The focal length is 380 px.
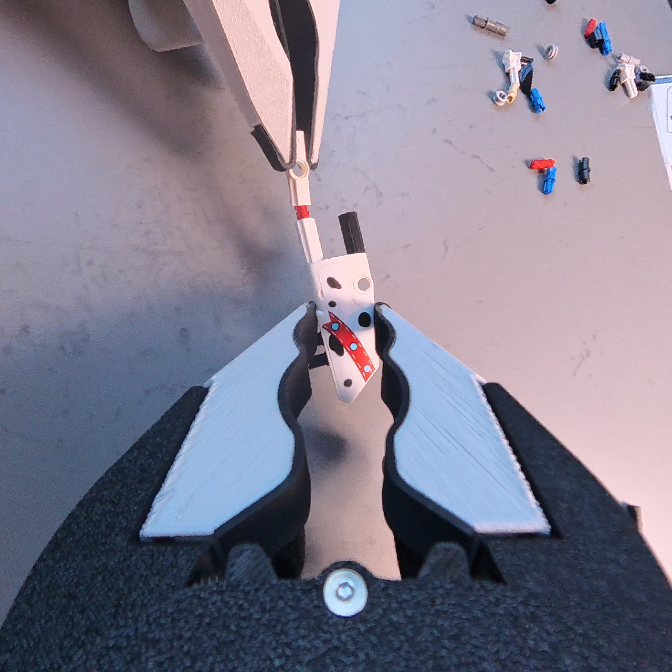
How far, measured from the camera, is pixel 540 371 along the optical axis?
0.186m

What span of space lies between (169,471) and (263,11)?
0.126 metres

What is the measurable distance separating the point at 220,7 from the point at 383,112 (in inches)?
4.57

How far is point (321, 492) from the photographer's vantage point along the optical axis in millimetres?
149

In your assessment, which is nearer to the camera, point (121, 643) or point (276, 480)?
point (121, 643)

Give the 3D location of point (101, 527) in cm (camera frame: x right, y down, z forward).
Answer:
(-3.8, 3.2, 6.4)

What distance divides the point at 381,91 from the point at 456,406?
0.191 m

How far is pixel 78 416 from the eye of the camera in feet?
0.452

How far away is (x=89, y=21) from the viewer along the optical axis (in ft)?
0.586

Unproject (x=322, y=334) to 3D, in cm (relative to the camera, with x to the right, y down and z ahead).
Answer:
(-0.4, 0.0, 14.3)

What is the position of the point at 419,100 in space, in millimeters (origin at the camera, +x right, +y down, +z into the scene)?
(47, -129, 214)

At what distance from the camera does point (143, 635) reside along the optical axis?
4.8cm

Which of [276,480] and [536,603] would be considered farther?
[276,480]

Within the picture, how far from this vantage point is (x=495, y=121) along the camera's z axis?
0.732 ft

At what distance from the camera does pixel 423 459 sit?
0.074m

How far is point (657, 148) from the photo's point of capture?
0.829 ft

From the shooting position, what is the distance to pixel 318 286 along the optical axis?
142 millimetres

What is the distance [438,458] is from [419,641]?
33 millimetres

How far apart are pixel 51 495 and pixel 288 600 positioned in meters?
0.120

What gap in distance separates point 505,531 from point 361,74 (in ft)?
0.743
